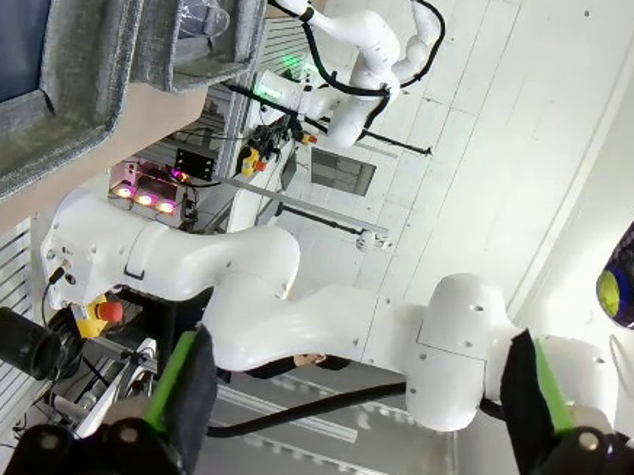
the spot at pixel (119,83) observed depth = 44 cm
the spot at pixel (592,50) range from camera = 304 cm
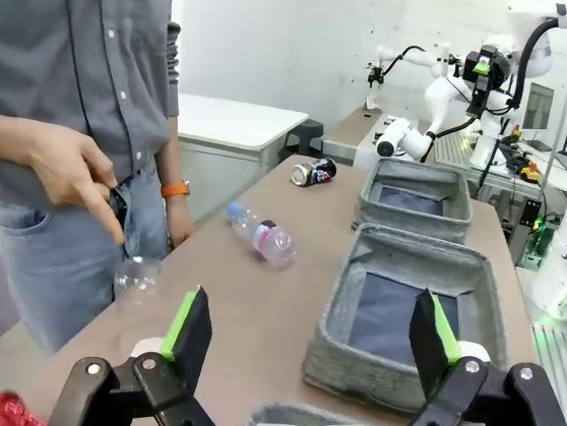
the spot at pixel (450,26) observed depth = 291 cm
the spot at pixel (258,266) range from camera = 58 cm
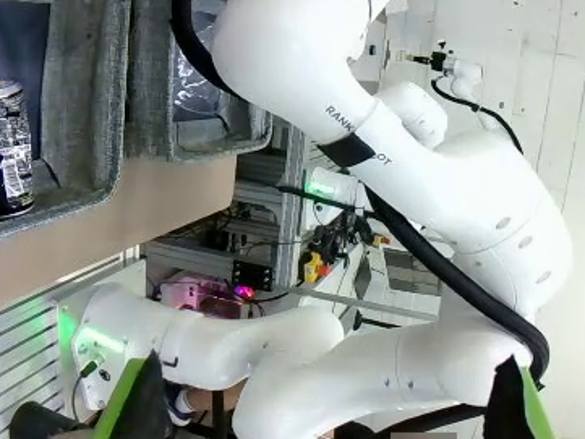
the spot at pixel (298,271) observed depth = 206 cm
the spot at pixel (498,15) range from camera = 323 cm
